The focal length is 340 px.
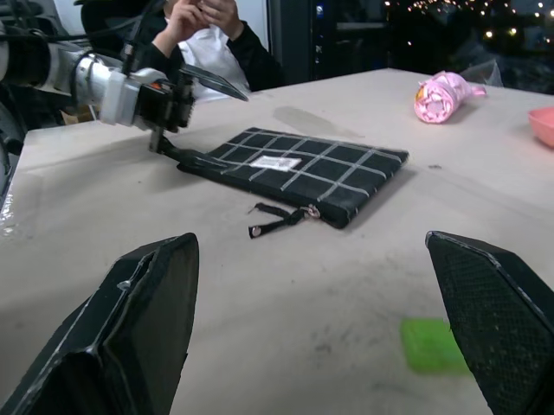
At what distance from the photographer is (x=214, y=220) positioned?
29.9 cm

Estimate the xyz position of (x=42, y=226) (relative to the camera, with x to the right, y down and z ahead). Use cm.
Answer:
(-21.8, 1.6, 31.3)

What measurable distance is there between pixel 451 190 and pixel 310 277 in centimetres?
17.4

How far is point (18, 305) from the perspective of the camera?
227 mm

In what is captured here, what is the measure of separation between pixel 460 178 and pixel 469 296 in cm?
28.9

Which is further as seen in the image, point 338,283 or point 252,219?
point 252,219

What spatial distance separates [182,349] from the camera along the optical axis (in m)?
0.08

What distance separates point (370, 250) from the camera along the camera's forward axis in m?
0.25

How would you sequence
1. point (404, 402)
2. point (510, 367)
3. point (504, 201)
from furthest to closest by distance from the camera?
1. point (504, 201)
2. point (404, 402)
3. point (510, 367)

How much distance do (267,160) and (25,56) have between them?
0.888ft

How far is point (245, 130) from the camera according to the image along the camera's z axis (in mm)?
504

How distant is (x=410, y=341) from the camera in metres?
0.18

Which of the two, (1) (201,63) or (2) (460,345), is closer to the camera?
(2) (460,345)

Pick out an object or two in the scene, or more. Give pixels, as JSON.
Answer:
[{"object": "highlighter", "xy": [432, 345]}]

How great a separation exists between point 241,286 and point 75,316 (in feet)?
0.56

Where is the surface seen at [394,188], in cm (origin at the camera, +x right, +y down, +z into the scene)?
(11.4, -2.0, 32.5)

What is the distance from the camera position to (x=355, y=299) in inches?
8.27

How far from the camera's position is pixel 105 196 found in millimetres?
352
